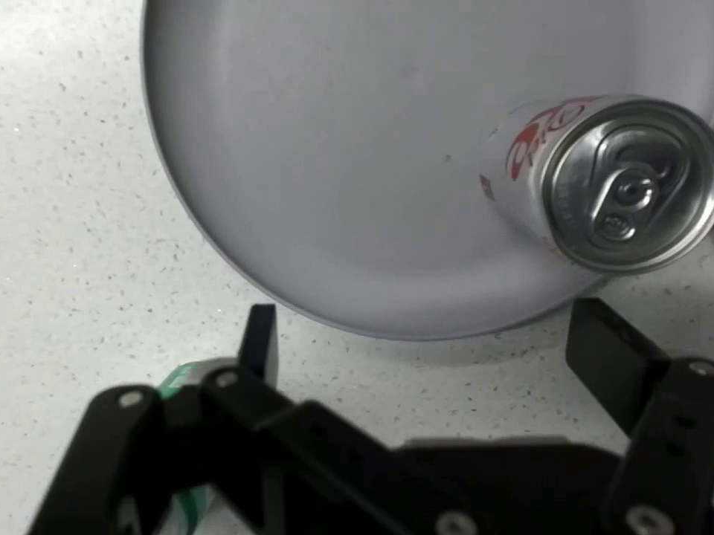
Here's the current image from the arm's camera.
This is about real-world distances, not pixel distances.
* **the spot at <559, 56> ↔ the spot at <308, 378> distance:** 20.8 cm
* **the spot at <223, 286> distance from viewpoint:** 30.0 cm
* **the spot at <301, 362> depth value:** 30.8 cm
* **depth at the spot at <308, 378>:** 31.1 cm
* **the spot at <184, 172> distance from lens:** 27.7 cm
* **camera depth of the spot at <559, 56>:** 25.8 cm
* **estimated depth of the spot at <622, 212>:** 17.0 cm
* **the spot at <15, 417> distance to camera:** 33.1 cm
